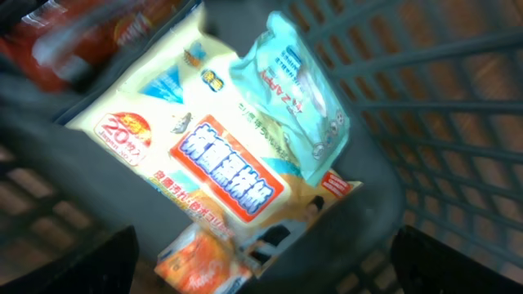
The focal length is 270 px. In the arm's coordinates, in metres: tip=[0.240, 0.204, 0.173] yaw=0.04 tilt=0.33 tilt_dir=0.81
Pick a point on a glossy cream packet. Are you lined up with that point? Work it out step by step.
Glossy cream packet: at (213, 175)
Going straight down, the gripper lands at: (224, 157)
Gap right in the picture ≈ -0.009 m
Gap up in the picture ≈ -0.015 m
Picture right, in the arm's axes = (cos(yaw), sin(yaw)) = (cos(0.04), sin(0.04)) = (0.999, 0.040)
Picture up, in the arm's axes = (-sin(yaw), cos(yaw)) = (-0.040, 0.999)
Move = gap right * picture right + gap up * picture up = -0.009 * (0.999, 0.040) + (-0.015) * (-0.040, 0.999) = (-0.008, -0.015) m
New position = tip + move = (0.240, 0.204) + (-0.008, -0.015) = (0.232, 0.189) m
Length of the move = sqrt((-0.008)^2 + (-0.015)^2) = 0.017 m
Lined up (within 0.02 m)? 0.017 < 0.02, so yes
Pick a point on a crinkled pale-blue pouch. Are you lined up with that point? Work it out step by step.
Crinkled pale-blue pouch: at (290, 98)
Going straight down, the gripper lands at: (224, 157)
Gap right in the picture ≈ 0.052 m
Gap up in the picture ≈ 0.045 m
Picture right, in the arm's axes = (cos(yaw), sin(yaw)) = (cos(0.04), sin(0.04)) = (0.999, 0.040)
Picture up, in the arm's axes = (-sin(yaw), cos(yaw)) = (-0.040, 0.999)
Move = gap right * picture right + gap up * picture up = 0.052 * (0.999, 0.040) + 0.045 * (-0.040, 0.999) = (0.050, 0.047) m
New position = tip + move = (0.240, 0.204) + (0.050, 0.047) = (0.290, 0.251) m
Length of the move = sqrt(0.050^2 + 0.047^2) = 0.069 m
Lined up (within 0.02 m)? 0.069 >= 0.02, so no
